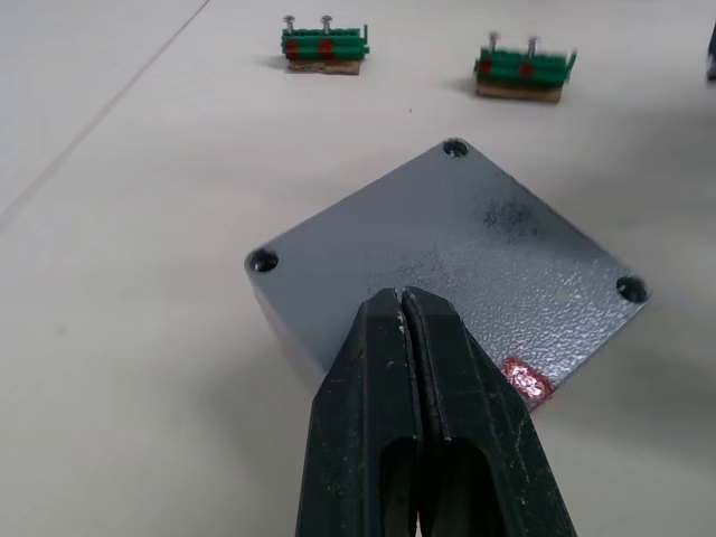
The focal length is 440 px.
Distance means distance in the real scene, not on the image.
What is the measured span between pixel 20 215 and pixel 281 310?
17.1 cm

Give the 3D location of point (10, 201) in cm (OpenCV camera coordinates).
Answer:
(-16.6, -3.1, 20.6)

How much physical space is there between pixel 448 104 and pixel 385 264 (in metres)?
0.166

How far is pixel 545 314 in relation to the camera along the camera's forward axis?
10.3 centimetres

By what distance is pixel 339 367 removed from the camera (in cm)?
7.0

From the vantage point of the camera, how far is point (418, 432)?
0.198 feet

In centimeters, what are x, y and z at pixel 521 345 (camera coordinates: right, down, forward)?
(3.7, 1.8, 10.0)

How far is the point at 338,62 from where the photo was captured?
0.253m

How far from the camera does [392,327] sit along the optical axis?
0.253 ft

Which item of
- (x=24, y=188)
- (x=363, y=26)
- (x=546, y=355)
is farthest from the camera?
(x=363, y=26)

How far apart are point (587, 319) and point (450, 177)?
5.3 cm

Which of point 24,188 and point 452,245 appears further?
point 24,188

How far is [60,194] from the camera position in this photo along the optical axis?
8.23 inches

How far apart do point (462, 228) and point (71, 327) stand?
0.496ft

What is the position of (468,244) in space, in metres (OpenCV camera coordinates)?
(0.028, -0.006, 0.113)

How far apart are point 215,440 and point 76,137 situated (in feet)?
0.615

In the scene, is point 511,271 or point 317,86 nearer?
point 511,271

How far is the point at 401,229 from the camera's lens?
0.116 metres

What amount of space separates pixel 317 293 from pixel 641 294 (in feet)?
0.258

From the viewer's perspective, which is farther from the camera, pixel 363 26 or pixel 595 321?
pixel 363 26

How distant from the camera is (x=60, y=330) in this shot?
0.167 metres

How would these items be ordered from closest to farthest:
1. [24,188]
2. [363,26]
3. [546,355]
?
[546,355] → [24,188] → [363,26]

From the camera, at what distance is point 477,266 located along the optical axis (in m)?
0.110
